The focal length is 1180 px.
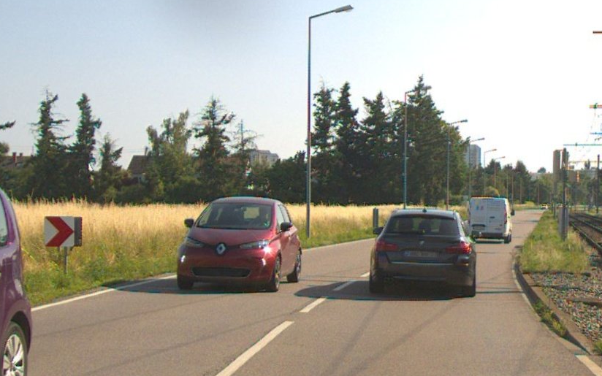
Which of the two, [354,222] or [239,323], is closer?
[239,323]

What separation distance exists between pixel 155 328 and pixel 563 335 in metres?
4.90

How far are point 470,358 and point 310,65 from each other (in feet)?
113

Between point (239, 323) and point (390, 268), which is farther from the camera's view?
point (390, 268)

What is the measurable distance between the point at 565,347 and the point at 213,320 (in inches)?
181

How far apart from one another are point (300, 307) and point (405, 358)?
18.9 feet

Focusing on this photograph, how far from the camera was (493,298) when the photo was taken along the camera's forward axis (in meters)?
20.1

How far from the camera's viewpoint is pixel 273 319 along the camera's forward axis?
50.5ft

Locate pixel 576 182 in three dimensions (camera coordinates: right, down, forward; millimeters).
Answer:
(10296, -195, 43308)

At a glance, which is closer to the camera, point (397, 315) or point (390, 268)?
point (397, 315)

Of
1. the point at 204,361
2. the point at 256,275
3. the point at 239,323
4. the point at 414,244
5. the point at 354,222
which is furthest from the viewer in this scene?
the point at 354,222

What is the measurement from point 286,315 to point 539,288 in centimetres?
712

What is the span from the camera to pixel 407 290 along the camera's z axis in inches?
851

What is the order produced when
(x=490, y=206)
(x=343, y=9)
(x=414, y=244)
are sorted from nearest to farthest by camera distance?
1. (x=414, y=244)
2. (x=343, y=9)
3. (x=490, y=206)

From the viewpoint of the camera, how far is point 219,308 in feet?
54.9

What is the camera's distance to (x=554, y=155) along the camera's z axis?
1708 inches

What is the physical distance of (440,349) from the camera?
12.3 metres

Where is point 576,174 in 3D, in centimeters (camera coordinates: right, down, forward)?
(1027, -47, 4332)

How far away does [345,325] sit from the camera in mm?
14575

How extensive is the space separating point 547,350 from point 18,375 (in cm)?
585

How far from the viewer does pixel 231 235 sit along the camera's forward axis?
68.8 ft

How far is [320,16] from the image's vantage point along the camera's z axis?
150 ft

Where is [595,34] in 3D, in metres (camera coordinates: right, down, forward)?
(7.43, -3.70, 29.25)
